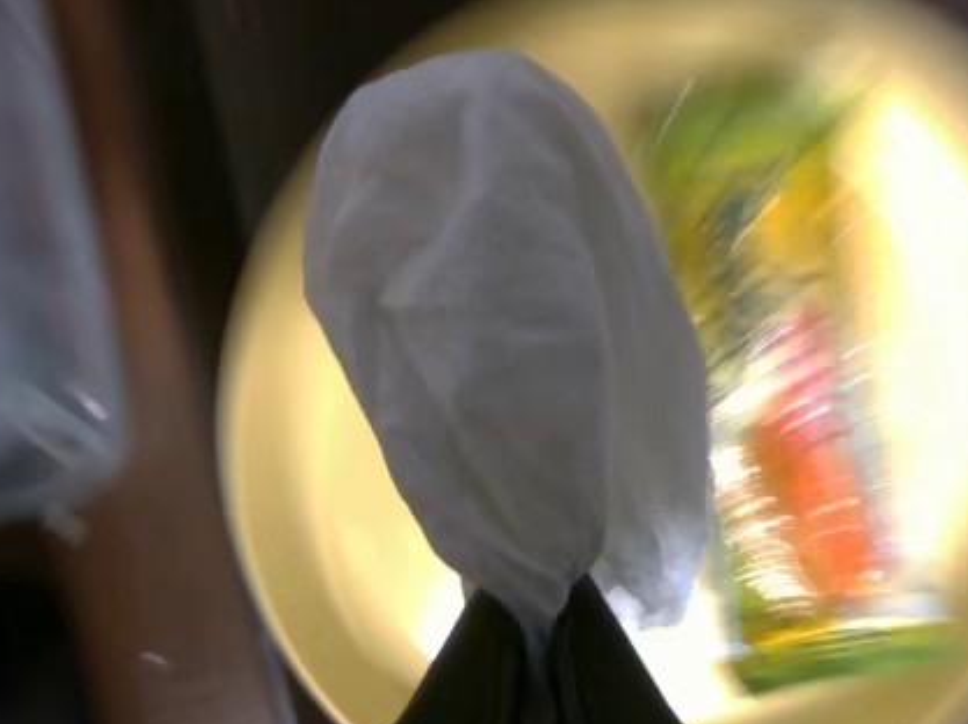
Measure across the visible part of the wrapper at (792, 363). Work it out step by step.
Actual size ≈ 14.5 cm
Endpoints: (737, 71), (850, 670)
Apparent size = √((850 − 737)² + (670 − 71)²) = 610 px
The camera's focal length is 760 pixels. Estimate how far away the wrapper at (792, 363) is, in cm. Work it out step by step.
Distance from the camera = focal length × actual size ÷ apparent size = 760 × 14.5 ÷ 610 = 18.1 cm
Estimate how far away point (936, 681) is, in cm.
18.0
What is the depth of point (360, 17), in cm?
16.6
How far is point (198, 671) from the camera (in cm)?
18.0
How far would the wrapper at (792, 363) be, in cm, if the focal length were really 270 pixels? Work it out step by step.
Distance from the camera = focal length × actual size ÷ apparent size = 270 × 14.5 ÷ 610 = 6.4 cm
